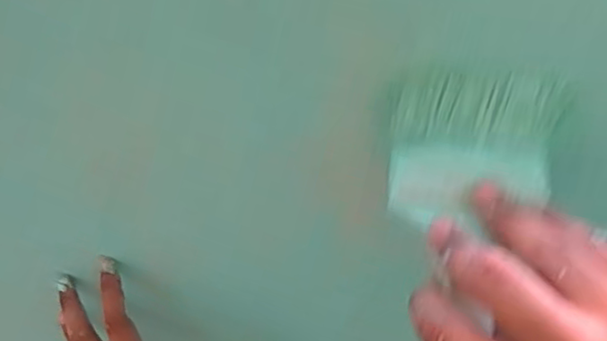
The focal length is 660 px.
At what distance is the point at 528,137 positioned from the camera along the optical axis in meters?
0.348

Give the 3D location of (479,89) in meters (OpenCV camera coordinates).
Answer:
(0.079, -0.038, 0.343)

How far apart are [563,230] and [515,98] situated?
0.072 metres

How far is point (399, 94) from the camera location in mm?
346

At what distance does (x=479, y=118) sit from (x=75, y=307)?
0.294 m

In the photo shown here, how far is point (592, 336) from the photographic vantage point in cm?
25.2

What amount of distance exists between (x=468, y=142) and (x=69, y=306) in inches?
11.38

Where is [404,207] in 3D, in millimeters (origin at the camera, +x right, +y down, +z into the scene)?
(44, 18, 330)

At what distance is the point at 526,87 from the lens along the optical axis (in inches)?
13.49

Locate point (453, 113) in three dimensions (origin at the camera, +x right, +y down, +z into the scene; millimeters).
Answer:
(67, -27, 345)

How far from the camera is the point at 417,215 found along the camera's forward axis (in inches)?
12.96

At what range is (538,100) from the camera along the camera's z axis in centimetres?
34.4

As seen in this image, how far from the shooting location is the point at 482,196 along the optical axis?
321mm

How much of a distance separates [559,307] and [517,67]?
127 mm

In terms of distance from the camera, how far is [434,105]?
34.5 centimetres

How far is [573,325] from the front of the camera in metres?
0.253
